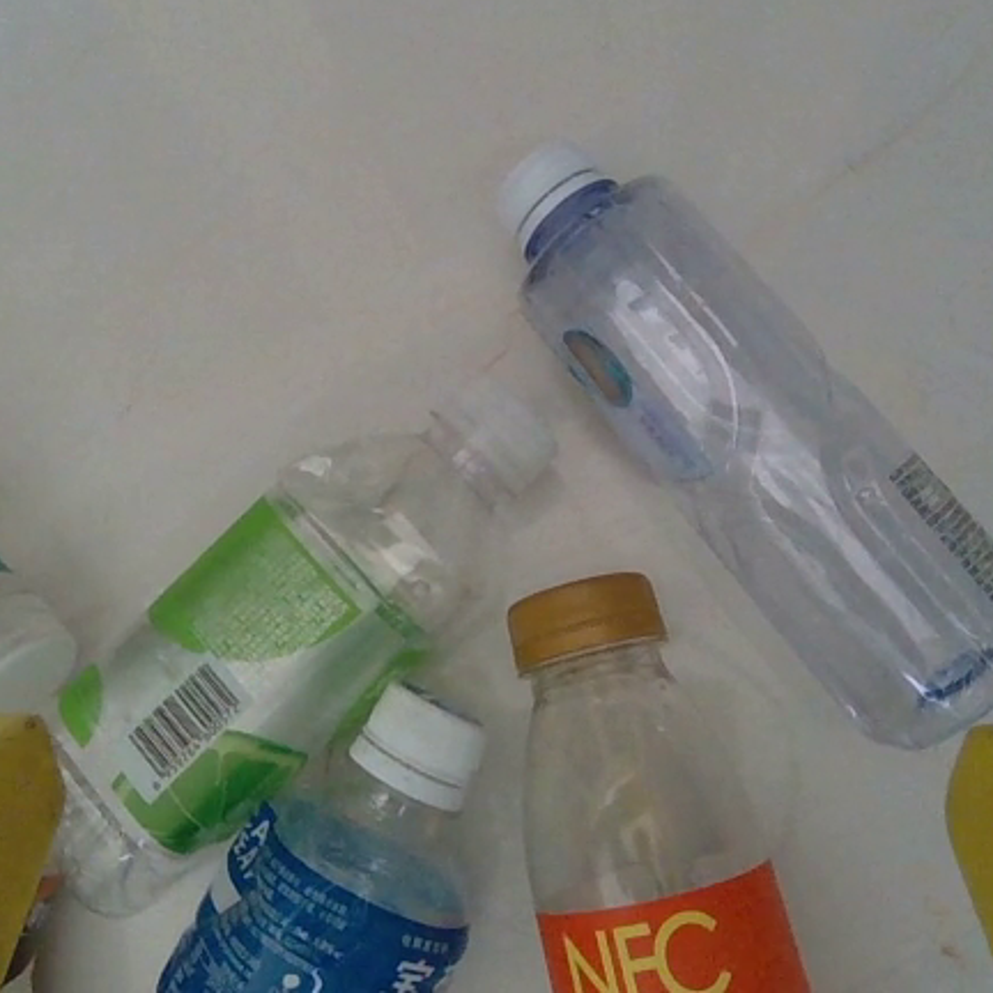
**Question:** If a box is put right beside the blue-labelled bottle at pixel (849, 543) on its right-hand side in the picture, is it horizontally closer to the white cap at pixel (414, 745) than the blue-labelled bottle at pixel (849, 543) is?
**Answer:** no

**Question:** If the white cap at pixel (414, 745) were pushed straight away from the orange-labelled bottle at pixel (656, 888), which way would it move from the camera's view, right or left?
**Answer:** left

**Question:** If the gripper pushed the blue-labelled bottle at pixel (849, 543) sideways away from itself, which way would the blue-labelled bottle at pixel (849, 543) slide, left or right, from the camera's view?
**Answer:** right

**Question:** Splitting the image down the middle, would the right piece hold more or less of the orange-labelled bottle at pixel (656, 888) than the left piece?
**Answer:** more

**Question:** Taking the top-left corner as the origin, which would have the maximum y pixel coordinate, the orange-labelled bottle at pixel (656, 888) or the blue-labelled bottle at pixel (849, 543)?
**Answer:** the orange-labelled bottle

